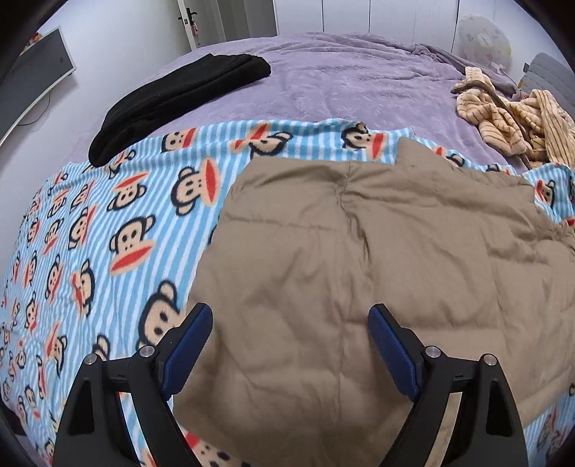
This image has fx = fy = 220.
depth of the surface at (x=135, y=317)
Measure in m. Looks like 0.174 m.
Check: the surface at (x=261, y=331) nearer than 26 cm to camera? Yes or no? yes
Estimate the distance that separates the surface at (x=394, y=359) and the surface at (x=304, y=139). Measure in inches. 10.7 in
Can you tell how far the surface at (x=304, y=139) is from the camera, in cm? Maybe 27.2 cm.
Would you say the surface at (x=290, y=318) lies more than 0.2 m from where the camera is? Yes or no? no
